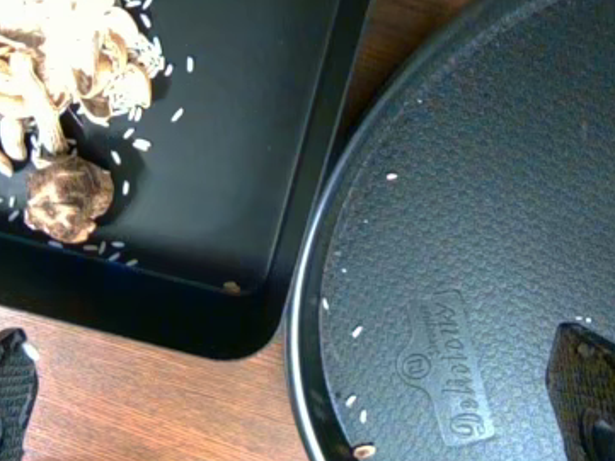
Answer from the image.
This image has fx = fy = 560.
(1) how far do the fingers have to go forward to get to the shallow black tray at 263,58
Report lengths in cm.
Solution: 16.7 centimeters
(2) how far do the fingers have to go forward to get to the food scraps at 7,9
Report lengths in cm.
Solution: 16.8 centimeters
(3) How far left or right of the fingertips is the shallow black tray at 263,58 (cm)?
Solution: 1.4 centimeters to the left
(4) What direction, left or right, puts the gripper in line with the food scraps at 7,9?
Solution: Left
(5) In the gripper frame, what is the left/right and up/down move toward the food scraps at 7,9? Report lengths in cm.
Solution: 12.2 centimeters to the left, then 2.7 centimeters up
